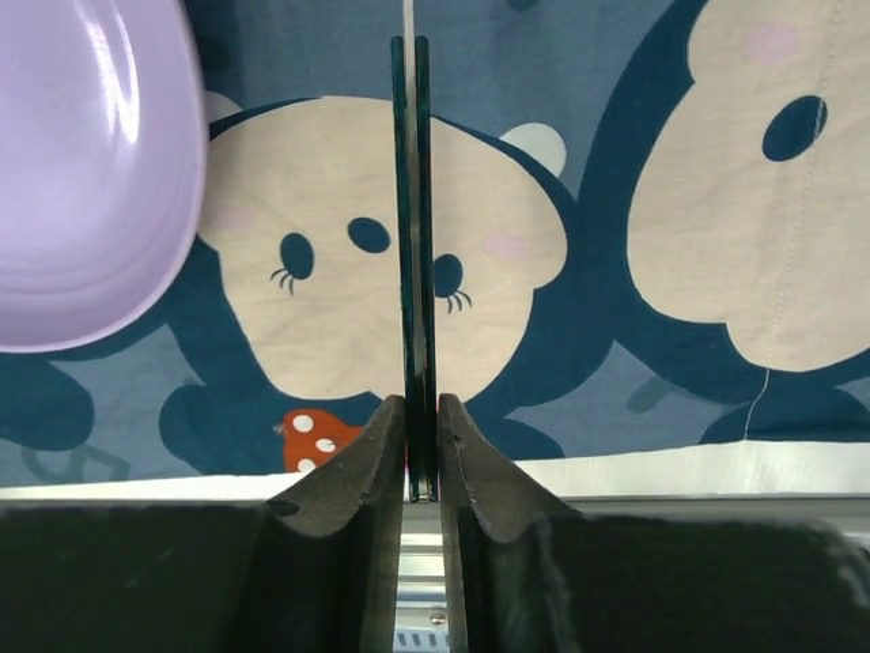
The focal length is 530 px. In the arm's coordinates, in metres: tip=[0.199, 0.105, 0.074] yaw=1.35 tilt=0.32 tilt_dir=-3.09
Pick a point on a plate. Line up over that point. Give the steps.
Plate: pixel (103, 142)
Where the gripper would land: (421, 403)
Offset right in the picture ≈ -0.112 m
Offset up in the picture ≈ 0.055 m
Picture right, in the arm's axes = (cos(yaw), sin(yaw)) = (cos(1.35), sin(1.35)) = (0.219, 0.976)
Picture up, in the arm's axes = (-sin(yaw), cos(yaw)) = (-0.976, 0.219)
Move = offset right * picture right + offset up * picture up = -0.112 * (0.219, 0.976) + 0.055 * (-0.976, 0.219) = (-0.078, -0.097) m
New position = tip + move = (0.199, 0.105) + (-0.078, -0.097) = (0.121, 0.008) m
Distance to move = sqrt((-0.078)^2 + (-0.097)^2) = 0.124 m
Lined up already (within 0.02 m)? 0.124 >= 0.02, so no
